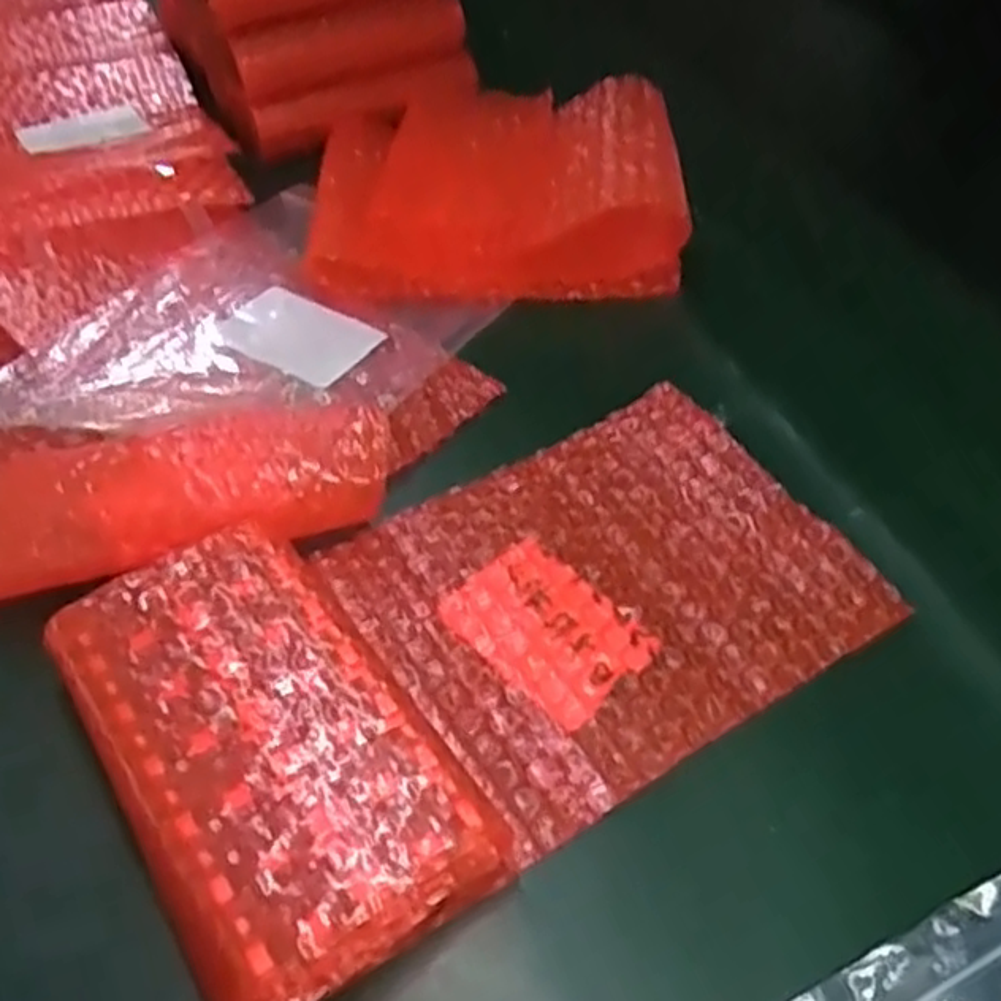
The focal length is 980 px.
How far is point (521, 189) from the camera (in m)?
0.507
